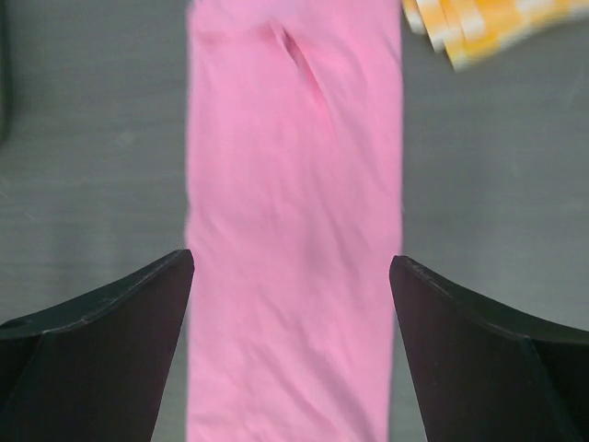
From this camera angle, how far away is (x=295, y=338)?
33.3cm

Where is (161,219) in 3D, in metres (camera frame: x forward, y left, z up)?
(0.383, 0.143, 0.001)

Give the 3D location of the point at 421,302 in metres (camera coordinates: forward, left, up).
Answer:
(0.113, -0.040, -0.026)

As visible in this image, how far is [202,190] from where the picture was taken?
372mm

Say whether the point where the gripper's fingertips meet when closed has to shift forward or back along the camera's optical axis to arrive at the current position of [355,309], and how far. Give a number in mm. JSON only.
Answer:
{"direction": "forward", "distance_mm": 172}

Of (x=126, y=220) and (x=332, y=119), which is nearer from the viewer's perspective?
(x=332, y=119)

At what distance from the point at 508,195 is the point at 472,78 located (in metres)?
0.11

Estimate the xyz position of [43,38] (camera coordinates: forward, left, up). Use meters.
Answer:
(0.452, 0.319, 0.231)

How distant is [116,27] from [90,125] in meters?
0.12

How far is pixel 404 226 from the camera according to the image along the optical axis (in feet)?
1.04

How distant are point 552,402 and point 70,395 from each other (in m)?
0.09

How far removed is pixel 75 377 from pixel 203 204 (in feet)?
1.00

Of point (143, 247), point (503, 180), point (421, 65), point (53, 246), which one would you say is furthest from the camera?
point (53, 246)

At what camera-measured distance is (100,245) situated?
401 mm

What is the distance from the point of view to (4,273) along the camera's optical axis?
0.44 metres

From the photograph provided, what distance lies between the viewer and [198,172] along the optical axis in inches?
14.76

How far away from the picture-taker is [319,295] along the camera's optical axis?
1.084 feet

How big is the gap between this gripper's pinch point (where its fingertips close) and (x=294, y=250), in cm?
19.1

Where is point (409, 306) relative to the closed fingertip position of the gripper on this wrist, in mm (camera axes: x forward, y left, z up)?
(-25, -42, -12)

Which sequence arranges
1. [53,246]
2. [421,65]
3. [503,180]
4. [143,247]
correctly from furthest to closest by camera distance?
1. [53,246]
2. [143,247]
3. [421,65]
4. [503,180]

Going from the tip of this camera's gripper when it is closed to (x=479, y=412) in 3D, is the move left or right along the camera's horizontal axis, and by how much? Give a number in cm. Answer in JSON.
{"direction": "right", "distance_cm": 4.3}

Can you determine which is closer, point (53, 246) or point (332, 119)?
point (332, 119)

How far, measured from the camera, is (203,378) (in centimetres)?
35.1

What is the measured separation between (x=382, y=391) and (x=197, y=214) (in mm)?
241

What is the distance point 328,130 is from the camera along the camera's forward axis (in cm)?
34.1

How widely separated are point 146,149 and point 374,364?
32.0cm

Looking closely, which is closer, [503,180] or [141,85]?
[503,180]
